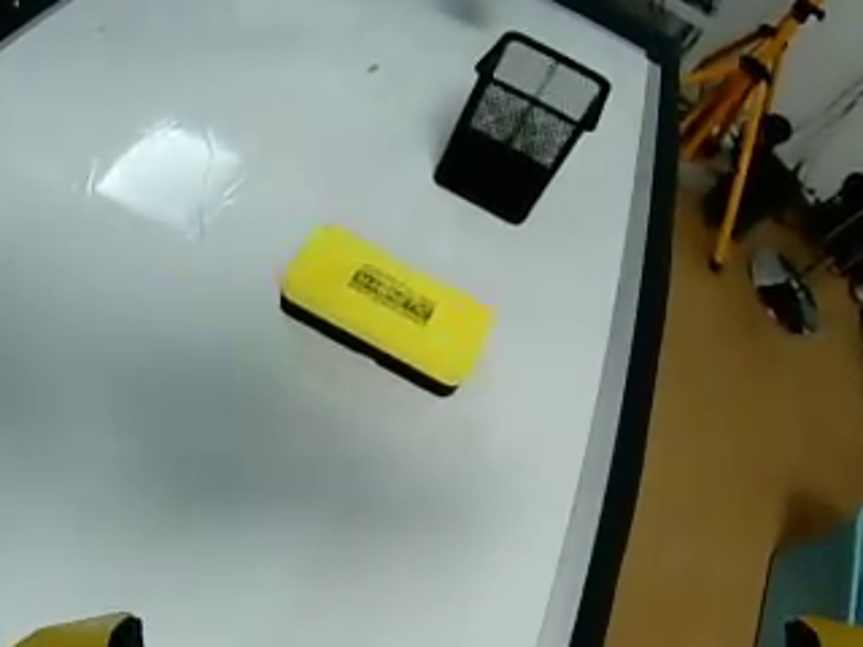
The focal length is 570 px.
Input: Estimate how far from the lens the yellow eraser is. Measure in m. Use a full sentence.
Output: The distance from the camera to the yellow eraser is 0.290 meters.
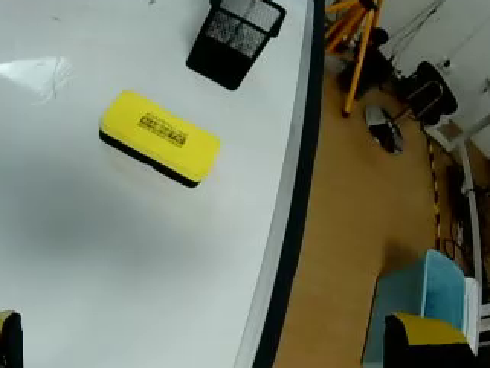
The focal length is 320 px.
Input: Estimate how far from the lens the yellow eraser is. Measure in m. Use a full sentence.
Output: The distance from the camera to the yellow eraser is 0.291 meters.
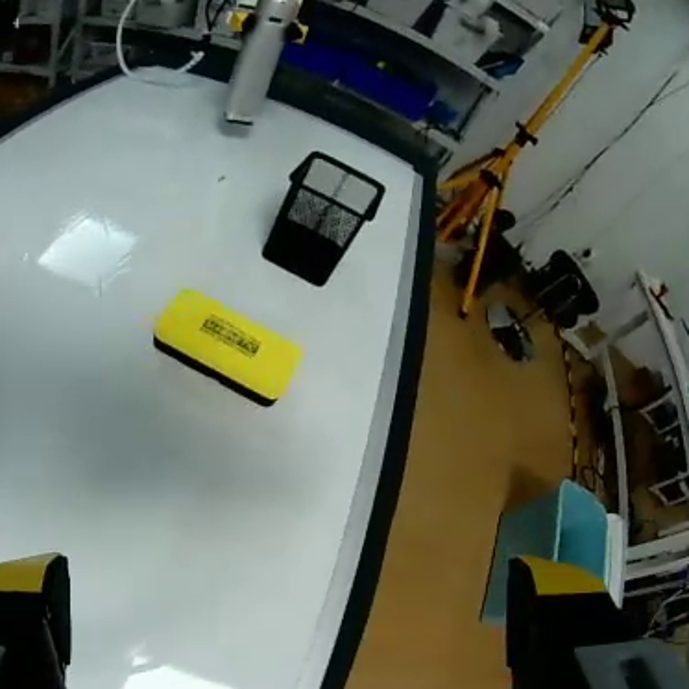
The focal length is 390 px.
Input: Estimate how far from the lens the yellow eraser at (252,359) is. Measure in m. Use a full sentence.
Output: The distance from the camera to the yellow eraser at (252,359) is 0.286 meters.
